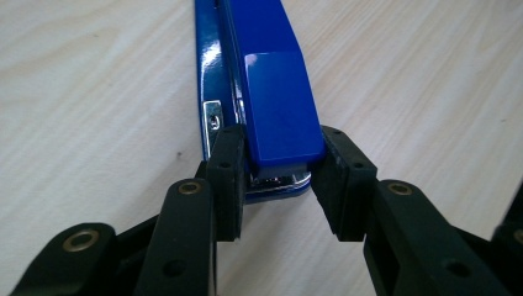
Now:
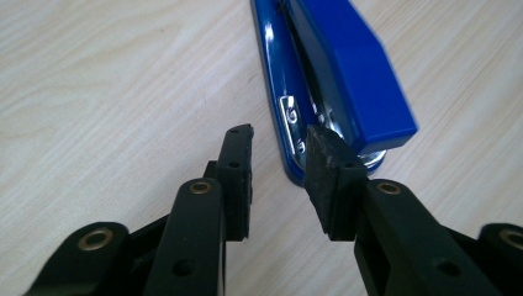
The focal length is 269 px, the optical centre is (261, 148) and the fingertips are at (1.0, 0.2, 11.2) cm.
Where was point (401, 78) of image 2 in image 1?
[362, 79]
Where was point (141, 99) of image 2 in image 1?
[74, 117]
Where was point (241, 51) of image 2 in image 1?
[188, 56]
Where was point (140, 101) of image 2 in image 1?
[73, 120]
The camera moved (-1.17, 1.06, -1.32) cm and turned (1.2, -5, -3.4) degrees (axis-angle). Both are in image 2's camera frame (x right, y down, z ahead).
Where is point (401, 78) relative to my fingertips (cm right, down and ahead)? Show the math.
Match in image 1: (362, 79)
Lens distortion: small, but the shift is too small to rely on once the turn is undone
Depth by eye ≈ 17.3 cm
Right of the camera = (x − centre x) × depth / focal length = (401 − 261) × 17.3 / 269 = 9.0 cm
Down from the camera = (y − centre y) × depth / focal length = (78 − 148) × 17.3 / 269 = -4.5 cm
From the fingertips = (right, down, depth) − fingertips = (9.0, -4.5, 17.3) − (1.0, 0.2, 11.2) = (8.0, -4.7, 6.1) cm
Would the fingertips close on that exact spot? no
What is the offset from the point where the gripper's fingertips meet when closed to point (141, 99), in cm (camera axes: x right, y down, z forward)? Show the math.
Match in image 1: (74, 117)
Lens distortion: small
Without the rotation = (74, 117) rotated by (-1.2, 5, 3.4) degrees = (109, 114)
Shift in x = 109 − 141 = -32 px
Pixels from centre = 109 − 261 = -152 px
Depth = (focal length × move right − pixels from centre × move ahead) / shift = (269 × (-1.17) − (-152) × (-1.32)) / (-32) = (-314.73 − 200.64) / (-32) = -515.37 / (-32) = 16.1 cm
Right of the camera = (x − centre x) × depth / focal length = (141 − 261) × 16.1 / 269 = -7.2 cm
Down from the camera = (y − centre y) × depth / focal length = (99 − 148) × 16.1 / 269 = -2.9 cm
From the fingertips = (right, down, depth) − fingertips = (-7.2, -2.9, 16.1) − (1.0, 0.2, 11.2) = (-8.2, -3.1, 4.9) cm
Would the fingertips close on that exact spot? no
